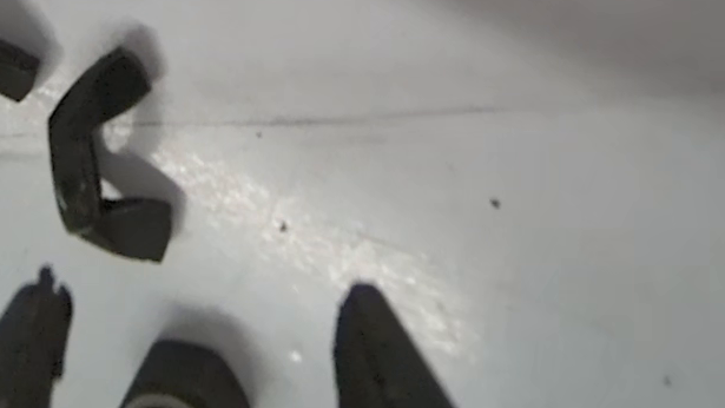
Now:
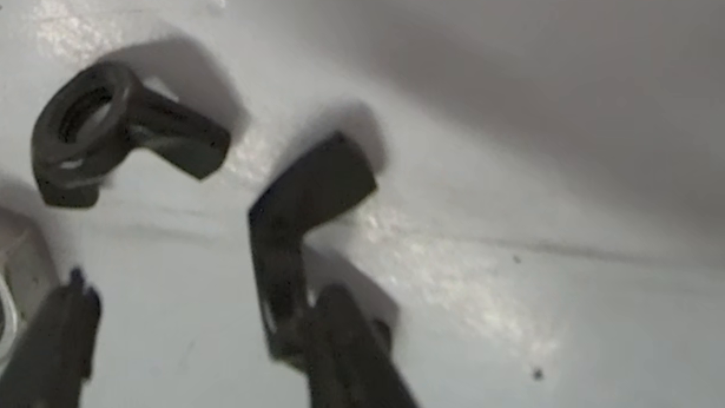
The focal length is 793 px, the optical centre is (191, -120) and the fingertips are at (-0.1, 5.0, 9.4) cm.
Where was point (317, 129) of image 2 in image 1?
[105, 47]
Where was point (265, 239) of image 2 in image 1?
[60, 137]
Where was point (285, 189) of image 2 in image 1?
[77, 96]
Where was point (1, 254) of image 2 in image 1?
out of view
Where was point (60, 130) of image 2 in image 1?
out of view
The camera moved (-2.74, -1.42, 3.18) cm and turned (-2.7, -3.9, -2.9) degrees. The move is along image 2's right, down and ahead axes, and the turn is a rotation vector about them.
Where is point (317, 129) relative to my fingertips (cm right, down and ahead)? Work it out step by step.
Same point in image 1: (105, 47)
Lens distortion: small
Corrected for the turn = (105, 47) rotated by (2.7, 3.9, 2.9) degrees = (153, 4)
Parallax in x = 153 - 317 = -164 px
Pixels from centre = 153 - 191 = -38 px
Depth = (focal length * move right - pixels from centre * move ahead) / parallax = (793 * (-2.74) - (-38) * 3.18) / (-164) = (-2172.82 - (-120.84)) / (-164) = -2051.98 / (-164) = 12.5 cm
Right of the camera: about 2.0 cm
Down from the camera: about 3.7 cm
Offset = (right, down, depth) - fingertips = (2.0, 3.7, 12.5) - (-0.1, 5.0, 9.4) = (2.1, -1.3, 3.1) cm
Is that point where the fingertips would close? no
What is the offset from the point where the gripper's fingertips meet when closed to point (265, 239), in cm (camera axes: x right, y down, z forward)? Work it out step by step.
Same point in image 1: (60, 137)
Lens distortion: small
Corrected for the turn = (60, 137) rotated by (2.7, 3.9, 2.9) degrees = (105, 89)
Parallax in x = 105 - 265 = -160 px
Pixels from centre = 105 - 191 = -86 px
Depth = (focal length * move right - pixels from centre * move ahead) / parallax = (793 * (-2.74) - (-86) * 3.18) / (-160) = (-2172.82 - (-273.48)) / (-160) = -1899.34 / (-160) = 11.9 cm
Right of the camera: about 1.1 cm
Down from the camera: about 5.1 cm
Offset = (right, down, depth) - fingertips = (1.1, 5.1, 11.9) - (-0.1, 5.0, 9.4) = (1.2, 0.1, 2.5) cm
Is that point where the fingertips would close? no
